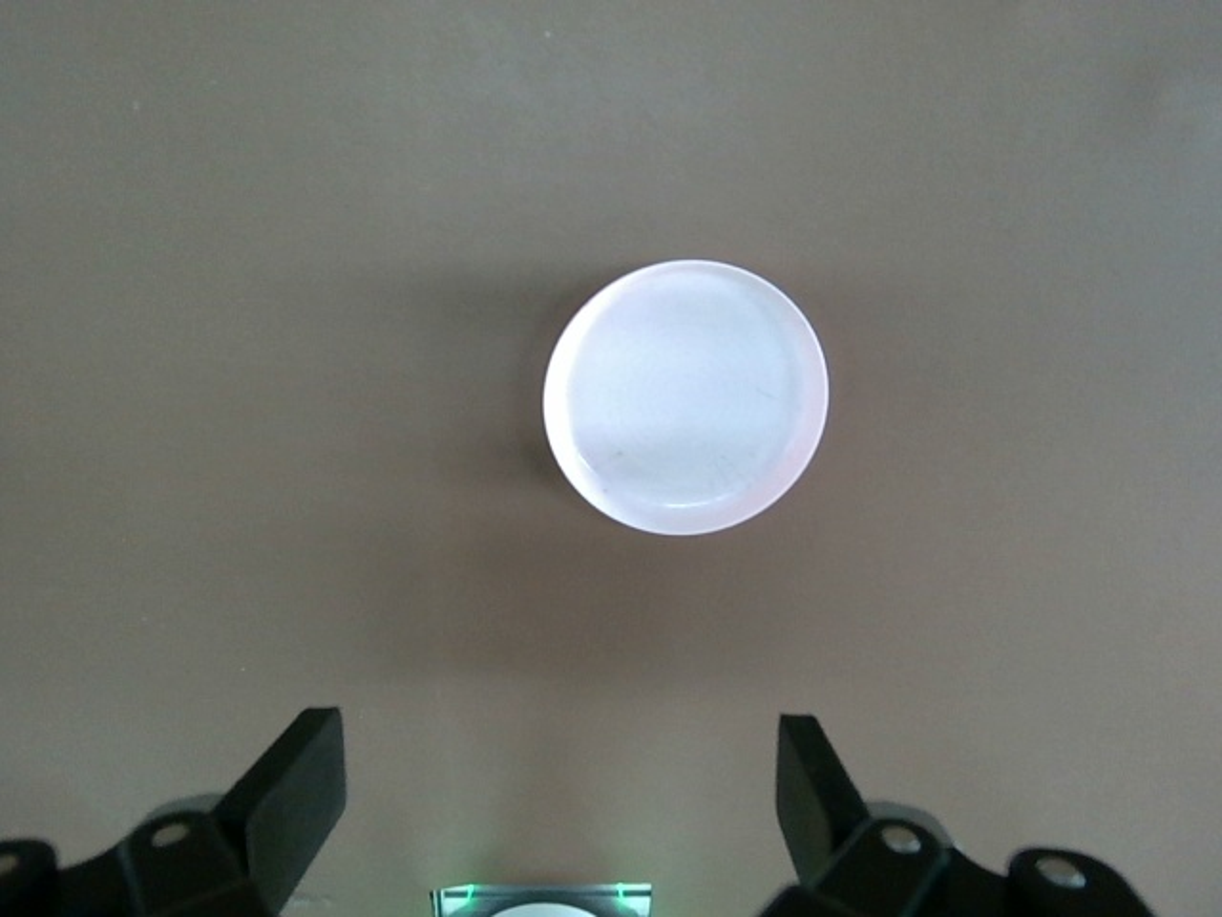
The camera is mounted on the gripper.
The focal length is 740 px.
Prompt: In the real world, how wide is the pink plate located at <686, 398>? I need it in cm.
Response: Approx. 18.5 centimetres

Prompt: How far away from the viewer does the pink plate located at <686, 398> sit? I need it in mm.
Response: Approx. 494 millimetres

